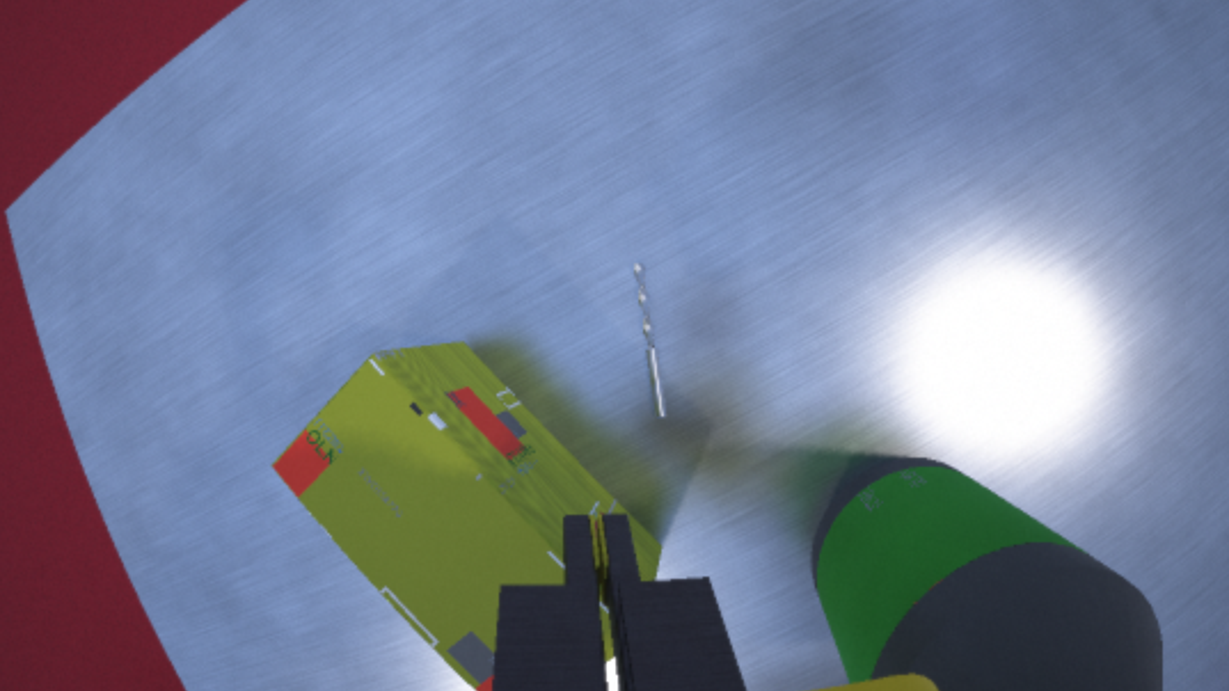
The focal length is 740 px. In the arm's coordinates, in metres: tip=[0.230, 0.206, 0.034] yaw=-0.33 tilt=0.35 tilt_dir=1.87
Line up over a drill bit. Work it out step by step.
Drill bit: at (651, 346)
Spot straight below the gripper: (639, 446)
Offset right in the picture ~ 0.004 m
Offset up in the picture ~ 0.033 m
Picture right, in the arm's axes = (cos(yaw), sin(yaw)) = (cos(-0.33), sin(-0.33)) = (0.946, -0.324)
Picture up, in the arm's axes = (-sin(yaw), cos(yaw)) = (0.324, 0.946)
Move = offset right * picture right + offset up * picture up = 0.004 * (0.946, -0.324) + 0.033 * (0.324, 0.946) = (0.014, 0.030) m
Target = tip + move = (0.230, 0.206) + (0.014, 0.030) = (0.244, 0.236) m
Distance to move = sqrt(0.014**2 + 0.030**2) = 0.033 m
Already lined up (within 0.02 m)? 0.033 >= 0.02, so no
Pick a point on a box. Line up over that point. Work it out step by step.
Box: at (447, 495)
Spot straight below the gripper: (639, 446)
Offset right in the picture ~ -0.040 m
Offset up in the picture ~ 0.000 m
Picture right, in the arm's axes = (cos(yaw), sin(yaw)) = (cos(-0.33), sin(-0.33)) = (0.946, -0.324)
Picture up, in the arm's axes = (-sin(yaw), cos(yaw)) = (0.324, 0.946)
Move = offset right * picture right + offset up * picture up = -0.040 * (0.946, -0.324) + 0.000 * (0.324, 0.946) = (-0.038, 0.013) m
Target = tip + move = (0.230, 0.206) + (-0.038, 0.013) = (0.192, 0.219) m
Distance to move = sqrt((-0.038)**2 + 0.013**2) = 0.040 m
Already lined up (within 0.02 m)? 0.040 >= 0.02, so no
